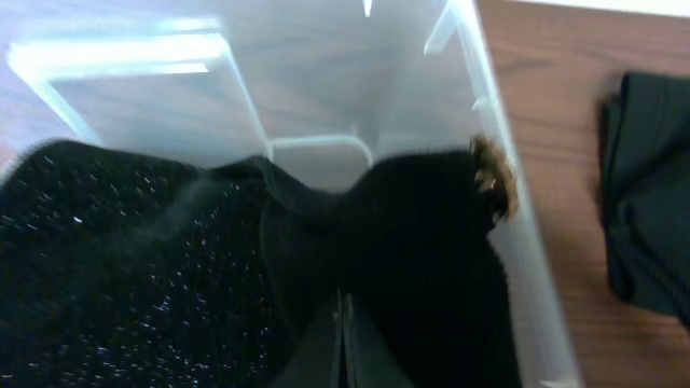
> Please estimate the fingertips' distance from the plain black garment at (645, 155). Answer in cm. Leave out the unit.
27.8
